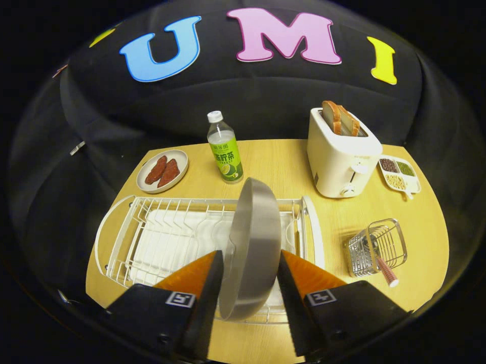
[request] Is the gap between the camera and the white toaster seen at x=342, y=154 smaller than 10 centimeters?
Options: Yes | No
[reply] No
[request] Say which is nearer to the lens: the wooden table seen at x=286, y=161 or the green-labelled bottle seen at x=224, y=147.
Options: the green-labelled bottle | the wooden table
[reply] the green-labelled bottle
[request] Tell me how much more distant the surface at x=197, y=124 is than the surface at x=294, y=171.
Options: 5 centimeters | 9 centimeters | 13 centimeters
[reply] 13 centimeters
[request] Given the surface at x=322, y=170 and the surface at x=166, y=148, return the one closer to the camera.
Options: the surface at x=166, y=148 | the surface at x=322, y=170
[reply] the surface at x=322, y=170
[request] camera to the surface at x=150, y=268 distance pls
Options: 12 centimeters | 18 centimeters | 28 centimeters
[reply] 28 centimeters
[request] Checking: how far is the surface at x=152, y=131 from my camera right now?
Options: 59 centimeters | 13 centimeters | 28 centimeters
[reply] 59 centimeters
